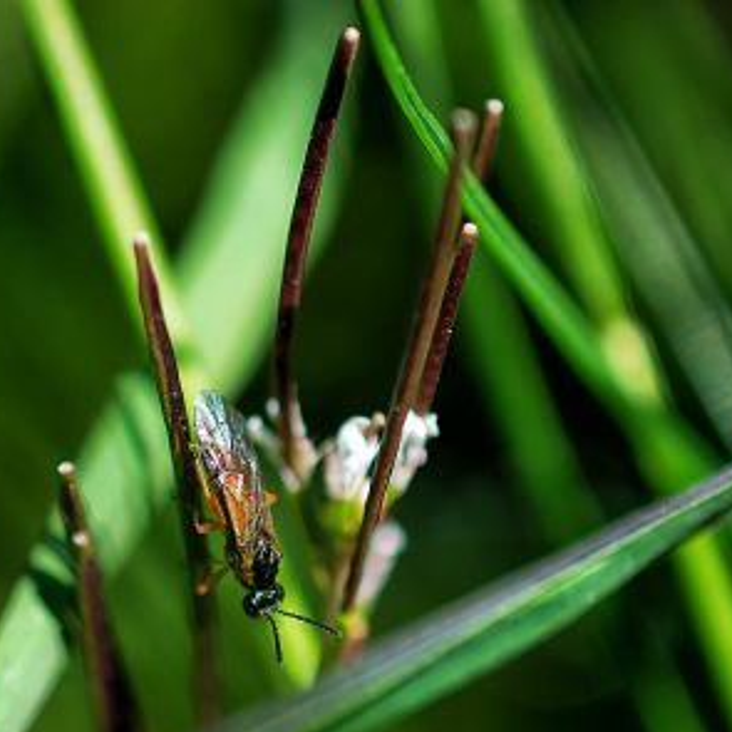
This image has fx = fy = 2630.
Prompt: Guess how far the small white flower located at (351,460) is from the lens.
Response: About 4 in.

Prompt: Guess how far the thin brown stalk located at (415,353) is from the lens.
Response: About 3 in.

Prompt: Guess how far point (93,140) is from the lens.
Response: About 4 in.

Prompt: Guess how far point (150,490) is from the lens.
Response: About 4 in.

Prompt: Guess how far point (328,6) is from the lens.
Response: About 5 in.

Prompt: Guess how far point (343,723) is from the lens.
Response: About 3 in.

